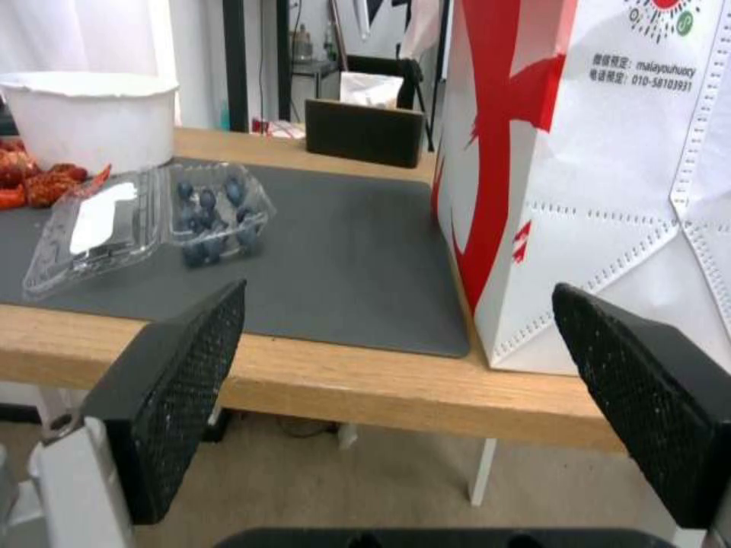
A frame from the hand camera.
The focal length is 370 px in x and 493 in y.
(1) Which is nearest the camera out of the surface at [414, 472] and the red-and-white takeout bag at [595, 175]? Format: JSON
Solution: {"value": "red-and-white takeout bag at [595, 175]"}
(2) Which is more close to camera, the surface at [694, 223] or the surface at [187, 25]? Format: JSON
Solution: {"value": "surface at [694, 223]"}
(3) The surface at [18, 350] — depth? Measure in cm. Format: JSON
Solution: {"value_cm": 24.6}
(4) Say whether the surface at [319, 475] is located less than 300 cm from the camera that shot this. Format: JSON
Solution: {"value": true}
